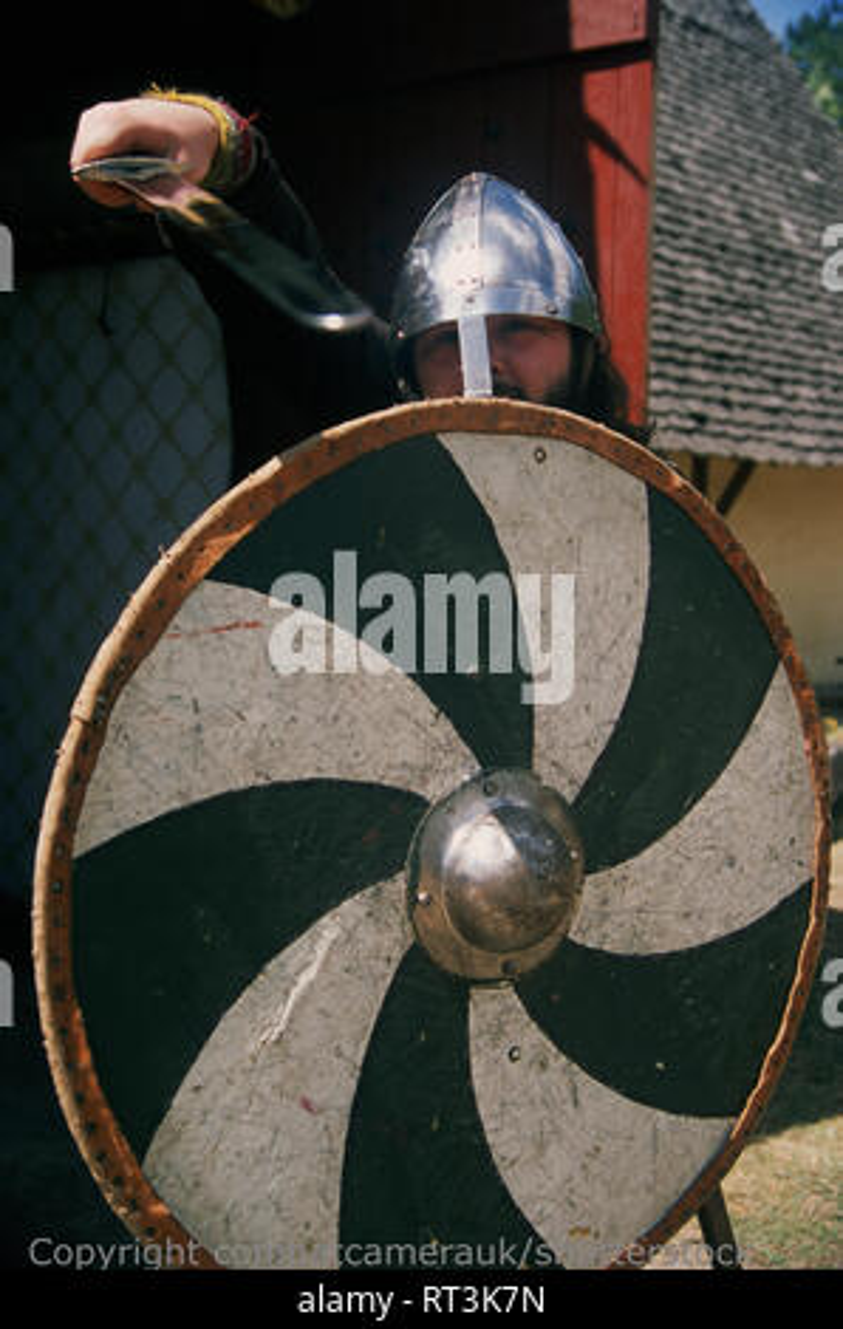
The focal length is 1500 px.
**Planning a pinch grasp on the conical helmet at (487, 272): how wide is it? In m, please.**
~0.21 meters

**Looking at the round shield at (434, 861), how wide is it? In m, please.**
~0.79 meters

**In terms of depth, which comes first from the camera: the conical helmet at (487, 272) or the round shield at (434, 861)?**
The round shield

